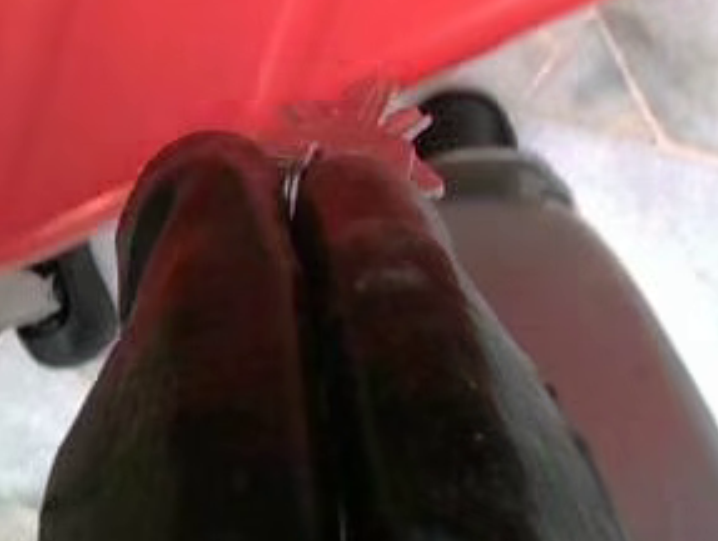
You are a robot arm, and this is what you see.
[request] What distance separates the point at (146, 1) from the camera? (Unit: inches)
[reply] 7.2 inches.
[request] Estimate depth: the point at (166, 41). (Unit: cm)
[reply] I'd say 18.6 centimetres.
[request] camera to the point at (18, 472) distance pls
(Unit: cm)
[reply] About 73.9 centimetres from the camera.
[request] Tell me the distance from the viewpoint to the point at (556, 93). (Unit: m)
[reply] 0.608 metres or so.
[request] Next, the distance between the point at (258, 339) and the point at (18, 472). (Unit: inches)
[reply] Roughly 28.8 inches.
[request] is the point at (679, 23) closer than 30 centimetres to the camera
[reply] No
